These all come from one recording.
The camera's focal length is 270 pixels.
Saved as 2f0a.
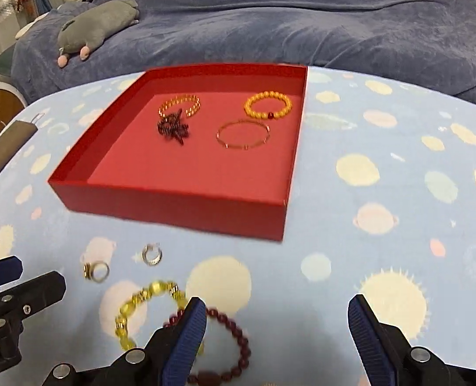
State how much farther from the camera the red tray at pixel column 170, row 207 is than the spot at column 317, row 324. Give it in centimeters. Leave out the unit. 4.2
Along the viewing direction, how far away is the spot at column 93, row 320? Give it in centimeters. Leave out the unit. 18.9
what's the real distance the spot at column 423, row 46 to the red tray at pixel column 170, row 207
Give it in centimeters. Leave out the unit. 98.5
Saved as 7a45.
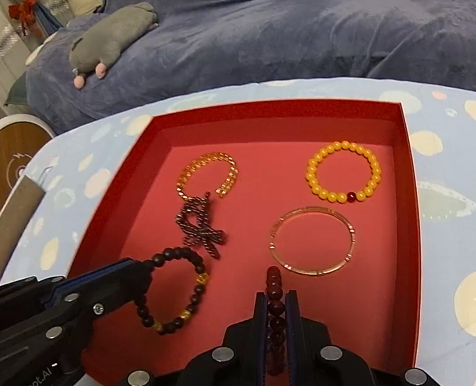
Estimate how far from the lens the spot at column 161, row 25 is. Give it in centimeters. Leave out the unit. 101.0
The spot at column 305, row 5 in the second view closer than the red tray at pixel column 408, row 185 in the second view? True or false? False
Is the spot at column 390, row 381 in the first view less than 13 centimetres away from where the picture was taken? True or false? True
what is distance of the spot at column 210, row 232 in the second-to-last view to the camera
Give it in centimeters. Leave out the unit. 23.4
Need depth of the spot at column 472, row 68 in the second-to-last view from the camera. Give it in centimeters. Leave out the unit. 63.2
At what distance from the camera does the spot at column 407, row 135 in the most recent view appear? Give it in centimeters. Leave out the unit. 15.7
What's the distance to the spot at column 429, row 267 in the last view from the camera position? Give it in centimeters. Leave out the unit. 14.7
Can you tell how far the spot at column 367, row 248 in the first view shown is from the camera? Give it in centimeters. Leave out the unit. 20.6
